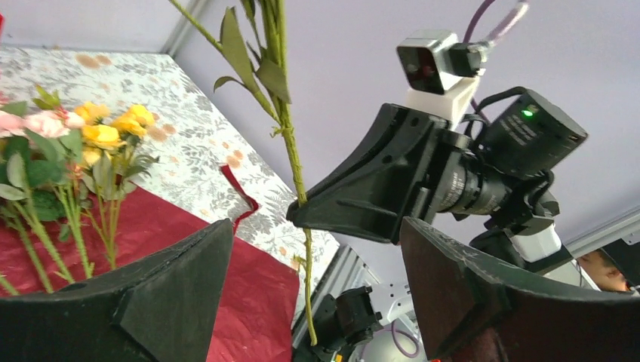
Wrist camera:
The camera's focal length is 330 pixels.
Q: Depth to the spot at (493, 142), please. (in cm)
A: 26.9
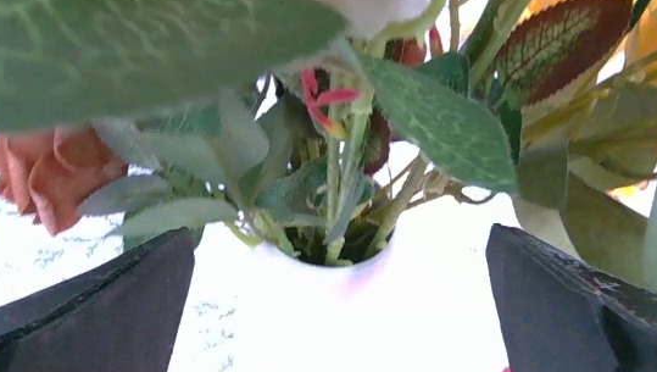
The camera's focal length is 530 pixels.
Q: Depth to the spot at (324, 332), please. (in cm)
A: 43.8
